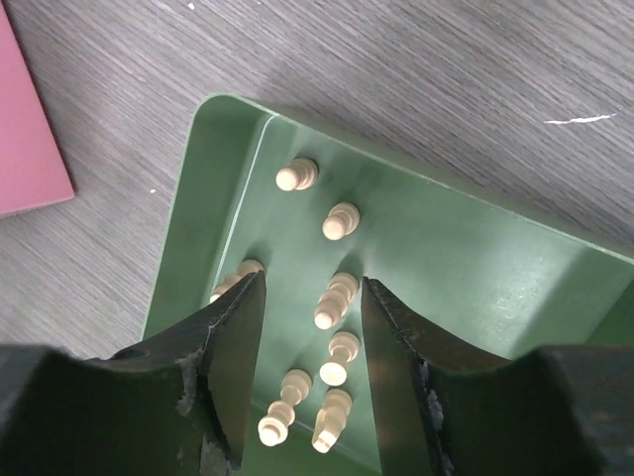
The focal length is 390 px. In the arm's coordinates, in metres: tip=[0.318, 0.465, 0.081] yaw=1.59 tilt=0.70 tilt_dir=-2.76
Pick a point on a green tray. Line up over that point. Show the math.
Green tray: at (491, 268)
Going straight down, the gripper lands at: (344, 248)
Error right in the image ≈ 0.073 m
Error up in the image ≈ -0.005 m
Image right, in the arm's axes = (cos(yaw), sin(yaw)) = (cos(1.59), sin(1.59)) = (-0.019, 1.000)
Image up, in the arm's axes = (-sin(yaw), cos(yaw)) = (-1.000, -0.019)
Move = error right * image right + error up * image up = 0.073 * (-0.019, 1.000) + (-0.005) * (-1.000, -0.019) = (0.004, 0.073) m
Goal = tip + move = (0.318, 0.465) + (0.004, 0.073) = (0.322, 0.538) m
Distance to move = sqrt(0.004^2 + 0.073^2) = 0.073 m
Lined up before the move (within 0.02 m)? 0.073 >= 0.02, so no
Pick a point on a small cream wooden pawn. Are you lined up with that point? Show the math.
Small cream wooden pawn: at (273, 425)
Going straight down, the gripper lands at: (344, 248)
Error right in the image ≈ -0.025 m
Error up in the image ≈ -0.083 m
Image right, in the arm's axes = (cos(yaw), sin(yaw)) = (cos(1.59), sin(1.59)) = (-0.019, 1.000)
Image up, in the arm's axes = (-sin(yaw), cos(yaw)) = (-1.000, -0.019)
Move = error right * image right + error up * image up = -0.025 * (-0.019, 1.000) + (-0.083) * (-1.000, -0.019) = (0.083, -0.023) m
Goal = tip + move = (0.318, 0.465) + (0.083, -0.023) = (0.401, 0.442) m
Distance to move = sqrt(0.083^2 + (-0.023)^2) = 0.086 m
Lined up (within 0.02 m)? 0.086 >= 0.02, so no
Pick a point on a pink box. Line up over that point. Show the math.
Pink box: at (34, 176)
Going straight down, the gripper lands at: (344, 248)
Error right in the image ≈ -0.173 m
Error up in the image ≈ 0.034 m
Image right, in the arm's axes = (cos(yaw), sin(yaw)) = (cos(1.59), sin(1.59)) = (-0.019, 1.000)
Image up, in the arm's axes = (-sin(yaw), cos(yaw)) = (-1.000, -0.019)
Move = error right * image right + error up * image up = -0.173 * (-0.019, 1.000) + 0.034 * (-1.000, -0.019) = (-0.031, -0.174) m
Goal = tip + move = (0.318, 0.465) + (-0.031, -0.174) = (0.287, 0.291) m
Distance to move = sqrt((-0.031)^2 + (-0.174)^2) = 0.177 m
Lined up before the move (within 0.02 m)? 0.177 >= 0.02, so no
